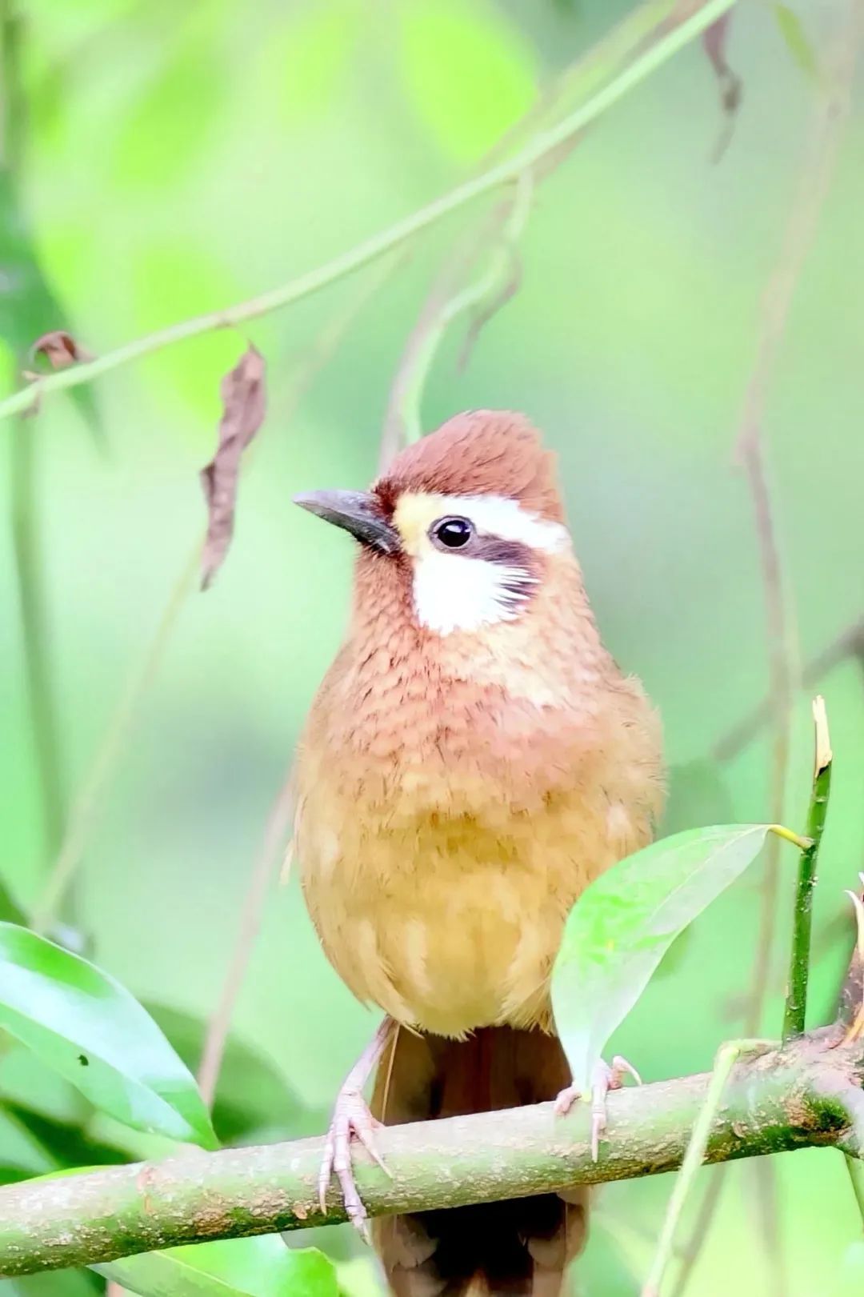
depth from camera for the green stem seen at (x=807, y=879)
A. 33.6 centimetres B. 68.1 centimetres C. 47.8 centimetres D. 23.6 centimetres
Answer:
A
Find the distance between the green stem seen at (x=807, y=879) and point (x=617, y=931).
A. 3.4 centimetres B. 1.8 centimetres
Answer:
A
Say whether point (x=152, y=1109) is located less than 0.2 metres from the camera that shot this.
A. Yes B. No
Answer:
B
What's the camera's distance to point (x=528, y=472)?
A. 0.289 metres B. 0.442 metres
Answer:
B
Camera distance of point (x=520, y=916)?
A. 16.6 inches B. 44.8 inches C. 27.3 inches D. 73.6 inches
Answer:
A
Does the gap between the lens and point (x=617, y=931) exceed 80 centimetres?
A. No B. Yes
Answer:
A
